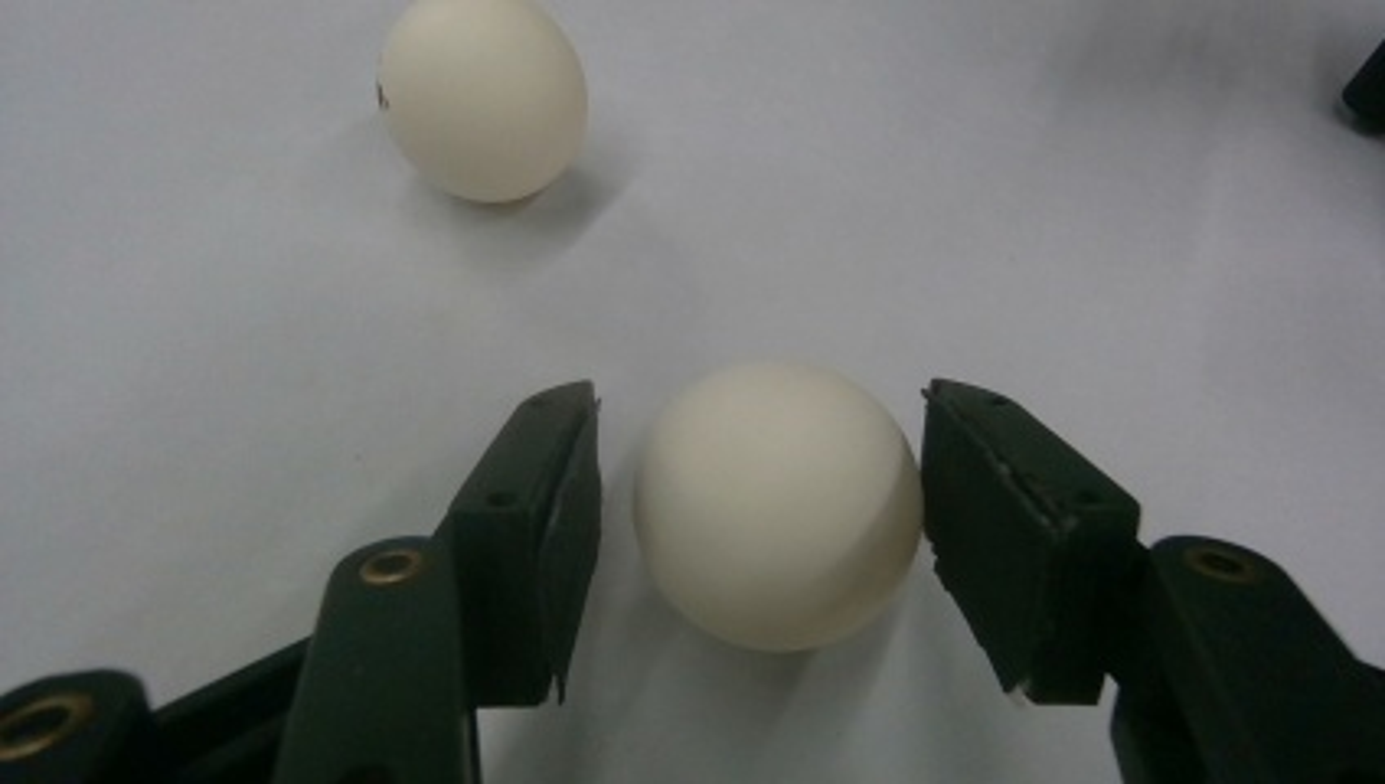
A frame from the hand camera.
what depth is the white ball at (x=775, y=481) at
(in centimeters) approx. 7.7 centimeters
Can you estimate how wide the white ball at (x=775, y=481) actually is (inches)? approx. 1.3 inches
